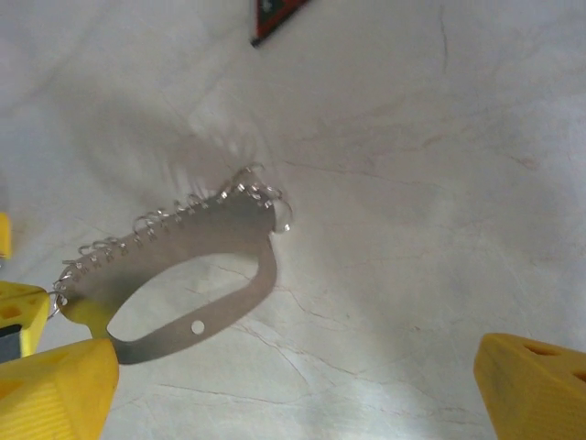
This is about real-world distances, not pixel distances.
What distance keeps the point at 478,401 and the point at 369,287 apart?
0.256 feet

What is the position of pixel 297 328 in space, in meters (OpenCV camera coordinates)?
(0.005, 0.067, 0.224)

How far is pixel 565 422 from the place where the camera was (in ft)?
0.213

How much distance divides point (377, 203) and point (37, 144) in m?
0.345

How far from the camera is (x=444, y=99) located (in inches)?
8.30

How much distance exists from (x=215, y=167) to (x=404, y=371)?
0.185 meters

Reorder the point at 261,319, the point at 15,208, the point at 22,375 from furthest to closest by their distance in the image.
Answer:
1. the point at 15,208
2. the point at 261,319
3. the point at 22,375

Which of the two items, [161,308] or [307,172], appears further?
[161,308]

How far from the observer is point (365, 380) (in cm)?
20.4

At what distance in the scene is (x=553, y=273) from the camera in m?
0.178

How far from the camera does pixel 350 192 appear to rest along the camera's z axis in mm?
225

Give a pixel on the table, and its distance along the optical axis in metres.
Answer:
(412,184), 0.211 metres

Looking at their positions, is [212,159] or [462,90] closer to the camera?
[462,90]

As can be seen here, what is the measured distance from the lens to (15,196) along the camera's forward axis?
361 millimetres

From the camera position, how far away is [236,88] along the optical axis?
0.891 ft

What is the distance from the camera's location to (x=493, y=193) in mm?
194

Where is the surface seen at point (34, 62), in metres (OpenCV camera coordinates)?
(-0.273, -0.170, 0.383)

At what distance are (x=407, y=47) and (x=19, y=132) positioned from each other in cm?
38.7
